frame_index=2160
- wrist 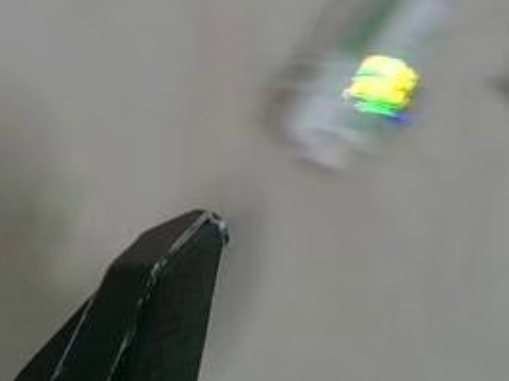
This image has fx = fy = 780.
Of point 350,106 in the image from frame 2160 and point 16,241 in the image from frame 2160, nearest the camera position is point 16,241 in the image from frame 2160.
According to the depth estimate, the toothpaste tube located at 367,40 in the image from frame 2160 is 0.32 m from the camera.
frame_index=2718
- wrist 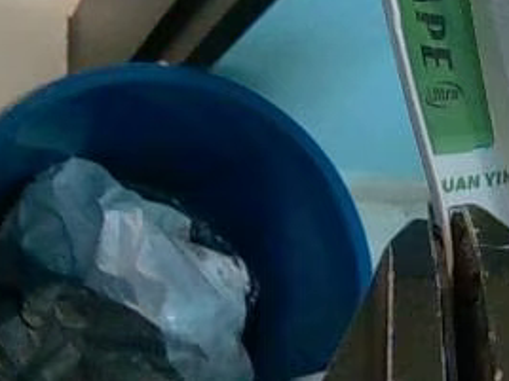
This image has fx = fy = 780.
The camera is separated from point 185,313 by 0.63 m.
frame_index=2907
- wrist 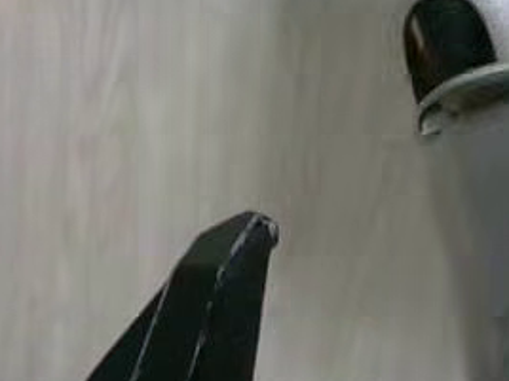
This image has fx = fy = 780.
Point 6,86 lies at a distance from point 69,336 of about 0.22 m.
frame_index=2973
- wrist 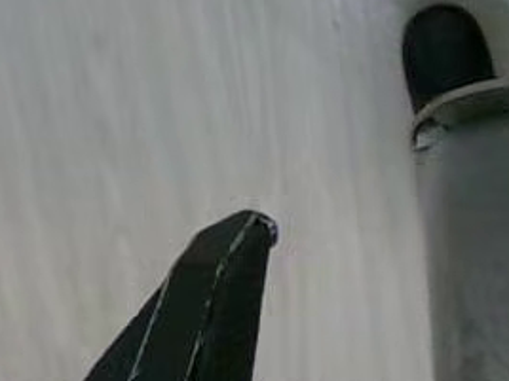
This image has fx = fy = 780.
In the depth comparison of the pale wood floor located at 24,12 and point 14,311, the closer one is the pale wood floor located at 24,12.
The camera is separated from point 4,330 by 0.77 m.
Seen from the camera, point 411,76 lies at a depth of 0.59 m.
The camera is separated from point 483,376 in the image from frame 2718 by 0.08 m.
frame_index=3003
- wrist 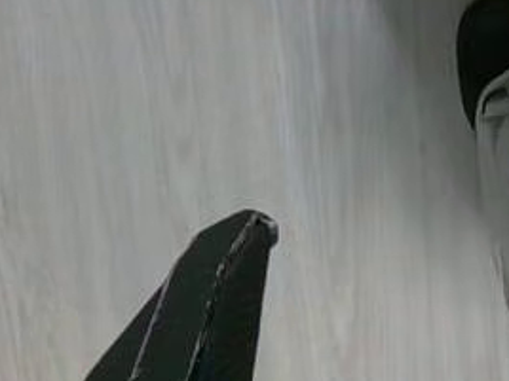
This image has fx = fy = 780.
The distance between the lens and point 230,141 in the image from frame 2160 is 0.30 m.
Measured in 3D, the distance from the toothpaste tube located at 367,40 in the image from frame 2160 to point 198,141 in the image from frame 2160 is 0.09 m.
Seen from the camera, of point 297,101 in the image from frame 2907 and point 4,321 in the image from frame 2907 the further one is point 4,321 in the image from frame 2907.
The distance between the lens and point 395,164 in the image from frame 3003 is 0.61 m.
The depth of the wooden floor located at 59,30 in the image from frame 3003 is 0.64 m.
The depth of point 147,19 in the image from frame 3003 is 0.62 m.
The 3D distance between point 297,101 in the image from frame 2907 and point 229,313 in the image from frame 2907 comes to 0.51 m.
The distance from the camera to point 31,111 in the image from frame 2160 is 0.28 m.
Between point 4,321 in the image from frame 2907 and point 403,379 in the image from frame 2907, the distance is 0.34 m.
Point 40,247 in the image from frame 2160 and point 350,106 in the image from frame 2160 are 0.13 m apart.
